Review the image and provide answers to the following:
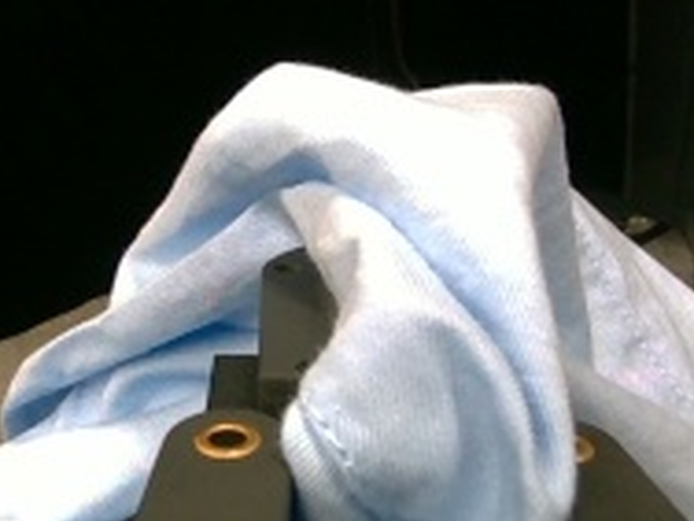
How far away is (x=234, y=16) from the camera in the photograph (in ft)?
4.601

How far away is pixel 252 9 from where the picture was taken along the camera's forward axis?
141.7 cm

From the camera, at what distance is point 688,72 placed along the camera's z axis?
135.5cm

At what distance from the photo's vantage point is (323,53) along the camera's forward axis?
153.9 cm

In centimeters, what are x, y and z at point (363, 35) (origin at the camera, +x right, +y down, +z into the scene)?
(2.7, -41.6, 148.9)

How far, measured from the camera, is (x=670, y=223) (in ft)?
5.087

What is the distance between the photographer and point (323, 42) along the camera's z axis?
1.533 metres

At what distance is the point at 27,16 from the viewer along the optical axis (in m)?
1.181

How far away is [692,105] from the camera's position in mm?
1394

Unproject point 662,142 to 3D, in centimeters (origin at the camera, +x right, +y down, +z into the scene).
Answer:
(54.0, -20.4, 143.4)

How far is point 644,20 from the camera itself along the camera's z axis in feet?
4.243

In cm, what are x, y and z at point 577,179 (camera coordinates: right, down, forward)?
(41.7, -14.9, 151.0)
